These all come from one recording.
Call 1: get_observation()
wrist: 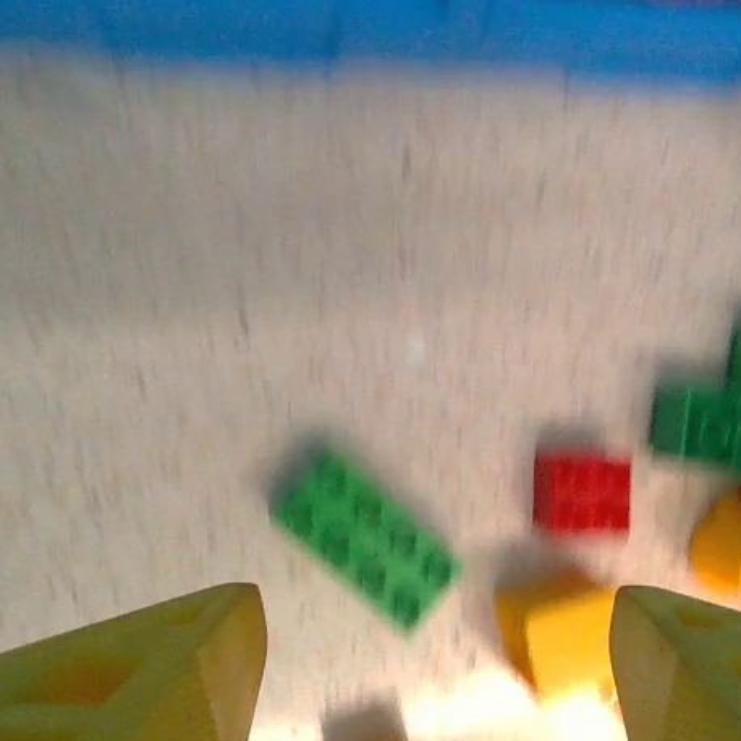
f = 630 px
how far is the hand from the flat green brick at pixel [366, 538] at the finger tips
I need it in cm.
12.2cm
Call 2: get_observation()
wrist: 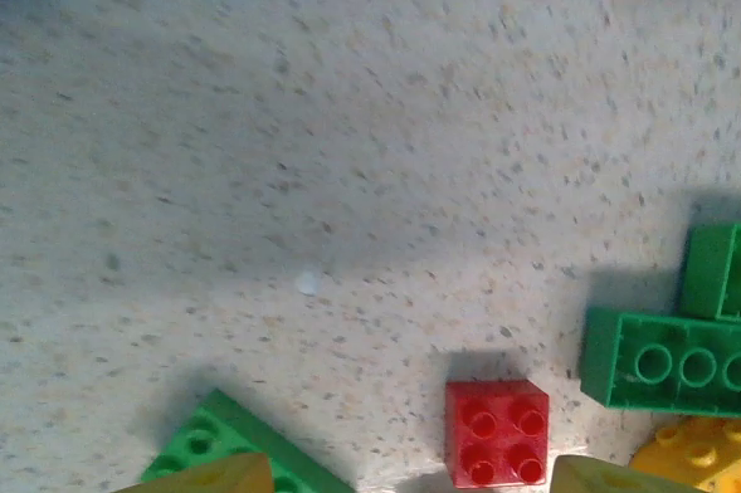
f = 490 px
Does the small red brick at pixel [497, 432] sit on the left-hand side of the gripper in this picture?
No
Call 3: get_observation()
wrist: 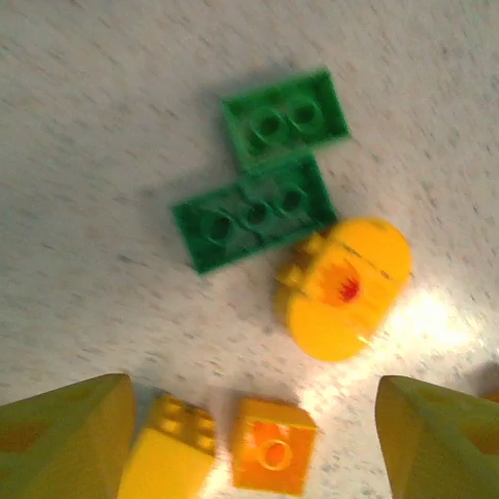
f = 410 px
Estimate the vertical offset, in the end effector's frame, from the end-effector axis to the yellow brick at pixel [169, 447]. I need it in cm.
Down 6.7cm
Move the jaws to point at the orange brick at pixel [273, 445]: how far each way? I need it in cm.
Right 0.9cm; down 8.0cm
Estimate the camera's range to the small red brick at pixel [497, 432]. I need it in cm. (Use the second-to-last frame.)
16.0cm
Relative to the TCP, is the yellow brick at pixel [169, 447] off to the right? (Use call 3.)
No
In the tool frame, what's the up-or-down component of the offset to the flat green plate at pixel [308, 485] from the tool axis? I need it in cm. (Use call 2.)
Down 5.1cm
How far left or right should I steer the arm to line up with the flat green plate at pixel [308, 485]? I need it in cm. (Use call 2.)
Left 3.2cm
